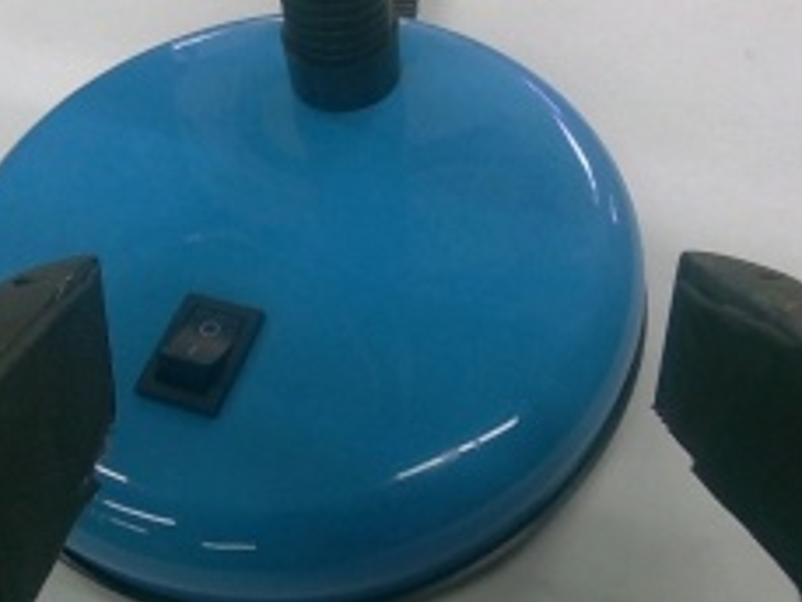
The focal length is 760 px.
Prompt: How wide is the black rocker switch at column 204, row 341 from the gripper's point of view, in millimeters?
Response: About 13 mm

